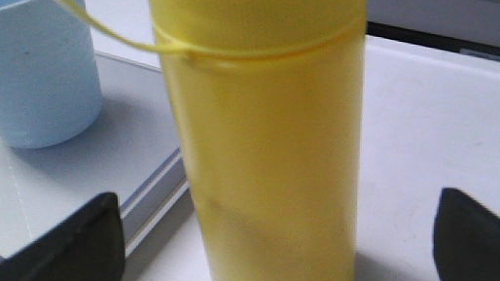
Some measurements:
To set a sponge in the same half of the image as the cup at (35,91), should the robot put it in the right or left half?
left
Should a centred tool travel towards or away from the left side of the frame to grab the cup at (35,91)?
towards
